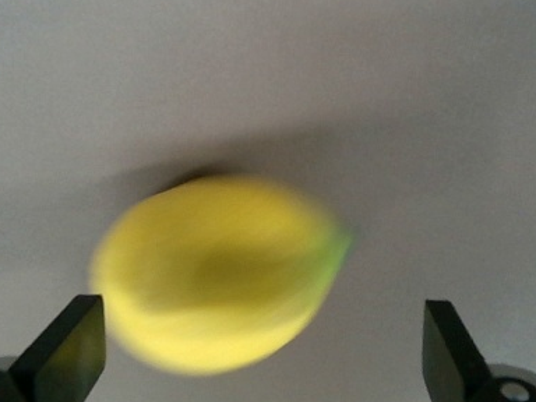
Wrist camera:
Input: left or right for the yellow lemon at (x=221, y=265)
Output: Left, I think.
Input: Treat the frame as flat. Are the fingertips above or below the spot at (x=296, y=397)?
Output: In the frame, the fingertips are above the spot at (x=296, y=397).
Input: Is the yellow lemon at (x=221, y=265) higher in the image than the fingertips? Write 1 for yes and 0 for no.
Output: 1.
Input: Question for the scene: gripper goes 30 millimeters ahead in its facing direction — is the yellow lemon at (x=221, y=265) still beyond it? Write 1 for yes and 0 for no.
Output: 0
